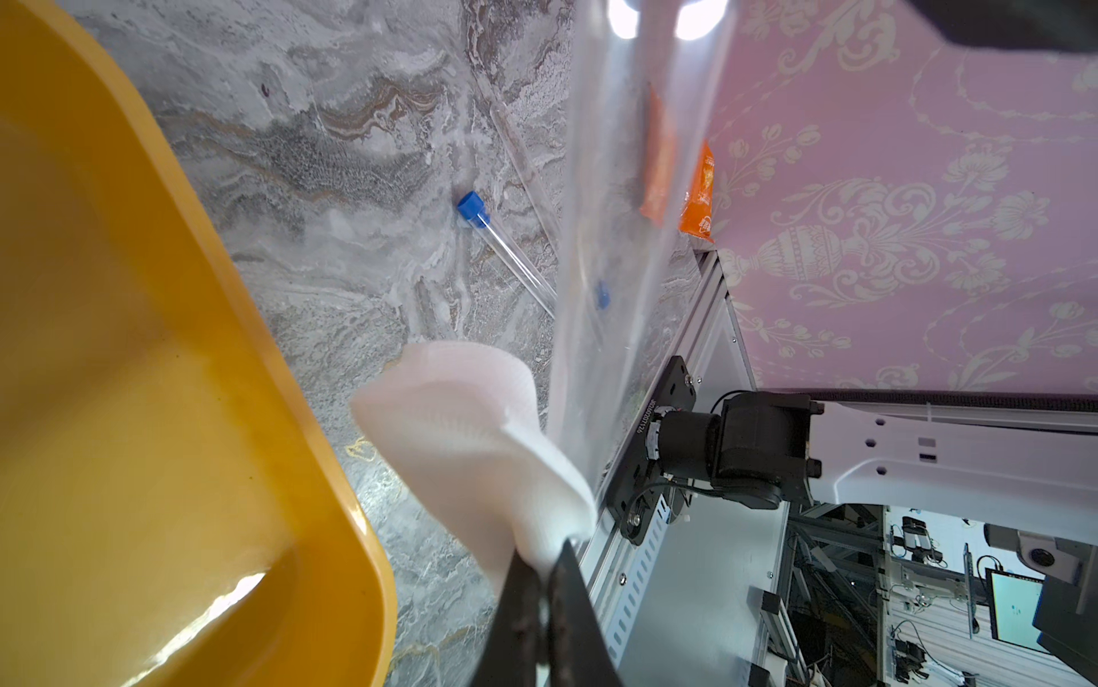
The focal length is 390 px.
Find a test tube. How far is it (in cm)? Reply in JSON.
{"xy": [470, 206], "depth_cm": 24.7}
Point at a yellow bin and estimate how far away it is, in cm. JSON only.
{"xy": [192, 556], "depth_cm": 15.1}
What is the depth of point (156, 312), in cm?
14.6
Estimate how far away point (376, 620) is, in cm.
14.4
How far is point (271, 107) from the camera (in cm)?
18.1
